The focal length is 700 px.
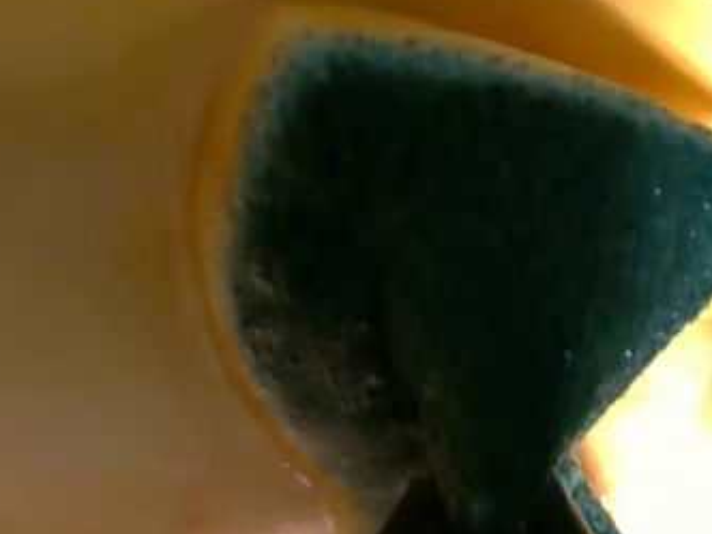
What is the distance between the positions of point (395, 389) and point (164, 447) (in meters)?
0.03

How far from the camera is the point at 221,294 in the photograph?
9.1 cm

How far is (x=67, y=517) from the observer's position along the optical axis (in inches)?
3.92

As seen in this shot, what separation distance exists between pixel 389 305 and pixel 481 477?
2.3 centimetres

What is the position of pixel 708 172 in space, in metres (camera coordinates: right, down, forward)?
(0.044, -0.012, 0.081)

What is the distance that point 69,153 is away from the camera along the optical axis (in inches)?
3.41

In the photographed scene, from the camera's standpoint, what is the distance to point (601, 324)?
0.269 feet

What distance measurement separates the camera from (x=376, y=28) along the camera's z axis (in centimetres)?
8.1

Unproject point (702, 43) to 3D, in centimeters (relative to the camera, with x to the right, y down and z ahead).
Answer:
(4.8, -3.1, 9.0)

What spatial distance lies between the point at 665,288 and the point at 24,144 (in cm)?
7.7

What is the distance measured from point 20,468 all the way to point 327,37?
6.6 cm

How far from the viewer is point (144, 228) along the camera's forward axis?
0.298 ft

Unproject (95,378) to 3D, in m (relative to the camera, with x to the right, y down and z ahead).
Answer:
(-0.032, 0.014, 0.095)

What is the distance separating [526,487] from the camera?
81mm

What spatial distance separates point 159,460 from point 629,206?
0.07 meters

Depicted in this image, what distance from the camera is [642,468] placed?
11.9 cm

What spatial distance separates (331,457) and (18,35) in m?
0.06

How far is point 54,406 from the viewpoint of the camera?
9.6 centimetres
